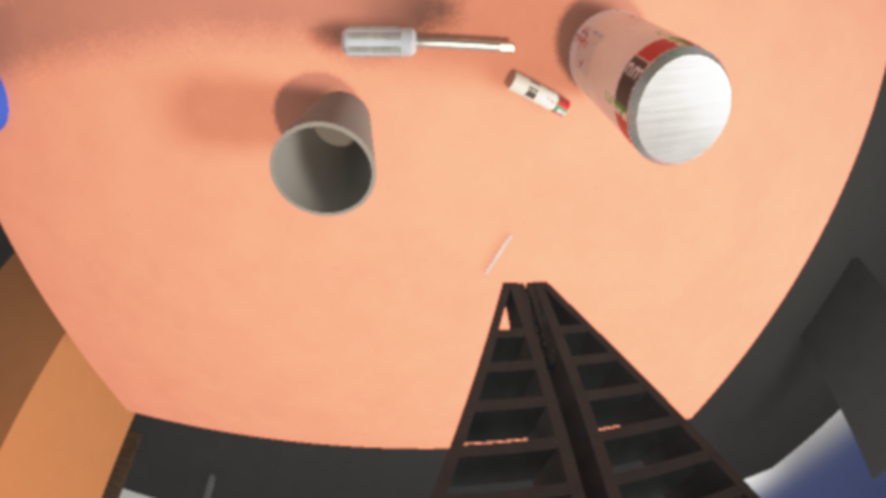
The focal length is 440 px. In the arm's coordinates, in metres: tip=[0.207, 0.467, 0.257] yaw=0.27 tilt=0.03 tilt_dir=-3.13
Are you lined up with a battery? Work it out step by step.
Battery: at (537, 94)
Where the gripper would land: (451, 51)
Offset right in the image: about 0.065 m
Offset up in the image: about -0.025 m
Image right, in the arm's axes = (cos(yaw), sin(yaw)) = (cos(0.27), sin(0.27)) = (0.964, 0.267)
Image up, in the arm's axes = (-sin(yaw), cos(yaw)) = (-0.267, 0.964)
Move = offset right * image right + offset up * image up = 0.065 * (0.964, 0.267) + (-0.025) * (-0.267, 0.964) = (0.069, -0.007) m
Goal = tip + move = (0.207, 0.467) + (0.069, -0.007) = (0.276, 0.460) m
Distance to move = sqrt(0.069^2 + (-0.007)^2) = 0.069 m
Lined up (within 0.02 m)? 0.069 >= 0.02, so no
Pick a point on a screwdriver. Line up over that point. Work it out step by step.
Screwdriver: at (406, 42)
Where the gripper would land: (451, 51)
Offset right in the image: about -0.031 m
Offset up in the image: about 0.011 m
Image right, in the arm's axes = (cos(yaw), sin(yaw)) = (cos(0.27), sin(0.27)) = (0.964, 0.267)
Image up, in the arm's axes = (-sin(yaw), cos(yaw)) = (-0.267, 0.964)
Move = offset right * image right + offset up * image up = -0.031 * (0.964, 0.267) + 0.011 * (-0.267, 0.964) = (-0.033, 0.002) m
Goal = tip + move = (0.207, 0.467) + (-0.033, 0.002) = (0.174, 0.469) m
Distance to move = sqrt((-0.033)^2 + 0.002^2) = 0.033 m
Lined up before the move (within 0.02 m)? 0.033 >= 0.02, so no
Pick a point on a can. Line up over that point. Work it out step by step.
Can: at (652, 85)
Where the gripper would land: (451, 51)
Offset right in the image: about 0.098 m
Offset up in the image: about 0.020 m (measured parallel to the ground, though from here the point appears below the landing spot)
Image right, in the arm's axes = (cos(yaw), sin(yaw)) = (cos(0.27), sin(0.27)) = (0.964, 0.267)
Image up, in the arm's axes = (-sin(yaw), cos(yaw)) = (-0.267, 0.964)
Move = offset right * image right + offset up * image up = 0.098 * (0.964, 0.267) + 0.020 * (-0.267, 0.964) = (0.089, 0.045) m
Goal = tip + move = (0.207, 0.467) + (0.089, 0.045) = (0.296, 0.512) m
Distance to move = sqrt(0.089^2 + 0.045^2) = 0.100 m
Lined up before the move (within 0.02 m)? 0.100 >= 0.02, so no
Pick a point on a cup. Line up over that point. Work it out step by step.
Cup: at (326, 158)
Where the gripper would land: (451, 51)
Offset right in the image: about -0.091 m
Offset up in the image: about -0.078 m
Image right, in the arm's axes = (cos(yaw), sin(yaw)) = (cos(0.27), sin(0.27)) = (0.964, 0.267)
Image up, in the arm's axes = (-sin(yaw), cos(yaw)) = (-0.267, 0.964)
Move = offset right * image right + offset up * image up = -0.091 * (0.964, 0.267) + (-0.078) * (-0.267, 0.964) = (-0.067, -0.099) m
Goal = tip + move = (0.207, 0.467) + (-0.067, -0.099) = (0.140, 0.368) m
Distance to move = sqrt((-0.067)^2 + (-0.099)^2) = 0.120 m
Lined up before the move (within 0.02 m)? 0.120 >= 0.02, so no
